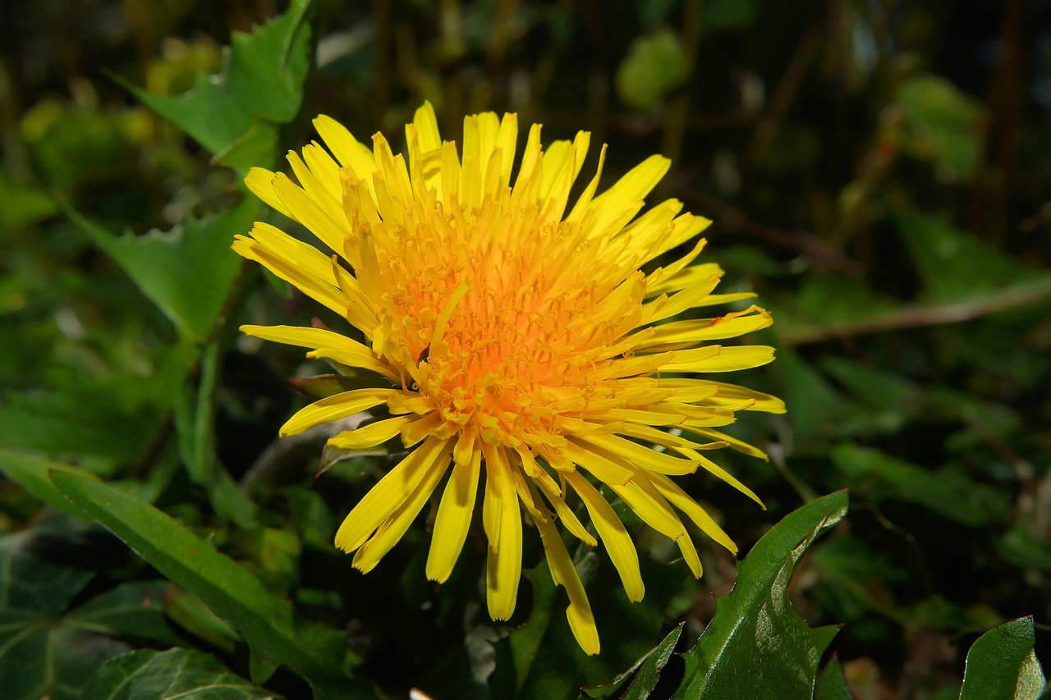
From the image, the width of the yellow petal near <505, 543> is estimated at 0.2 cm.
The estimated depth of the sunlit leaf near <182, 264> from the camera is 10.6 cm.
